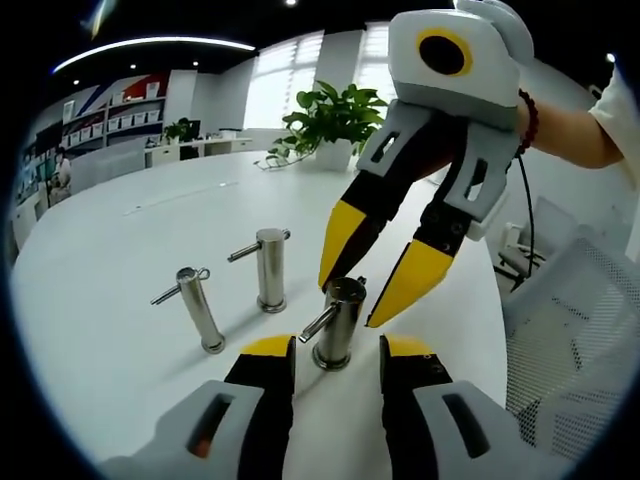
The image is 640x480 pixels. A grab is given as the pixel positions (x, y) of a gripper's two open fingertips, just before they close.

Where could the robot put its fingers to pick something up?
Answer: [[223, 292], [290, 255]]

